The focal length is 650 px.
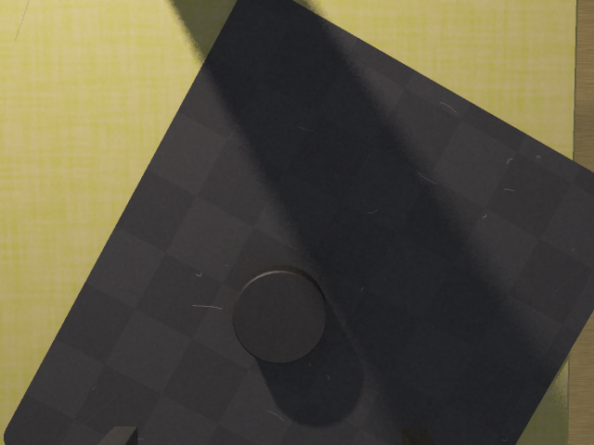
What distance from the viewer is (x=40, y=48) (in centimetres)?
40.4

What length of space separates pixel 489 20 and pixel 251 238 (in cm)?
20.1

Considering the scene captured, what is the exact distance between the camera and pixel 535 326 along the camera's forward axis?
41.1 centimetres

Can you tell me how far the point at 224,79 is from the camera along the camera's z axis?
1.322 feet

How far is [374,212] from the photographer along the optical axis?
16.05 inches

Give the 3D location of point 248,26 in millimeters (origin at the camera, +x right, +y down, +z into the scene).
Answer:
(-30, -120, 401)

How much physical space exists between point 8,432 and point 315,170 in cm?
25.4

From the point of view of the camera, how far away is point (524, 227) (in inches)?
16.04

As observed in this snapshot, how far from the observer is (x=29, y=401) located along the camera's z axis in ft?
1.370

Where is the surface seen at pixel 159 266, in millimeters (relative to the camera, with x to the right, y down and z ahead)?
(-86, 28, 411)

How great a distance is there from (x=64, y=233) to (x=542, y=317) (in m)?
0.306

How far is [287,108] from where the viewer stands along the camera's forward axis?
404 millimetres

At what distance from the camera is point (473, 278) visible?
0.410 meters

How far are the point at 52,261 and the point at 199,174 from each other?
10.7 centimetres

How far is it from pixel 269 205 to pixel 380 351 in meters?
0.117

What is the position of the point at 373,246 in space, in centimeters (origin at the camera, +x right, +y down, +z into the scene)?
(4.8, 1.5, 40.9)

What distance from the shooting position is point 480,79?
403mm
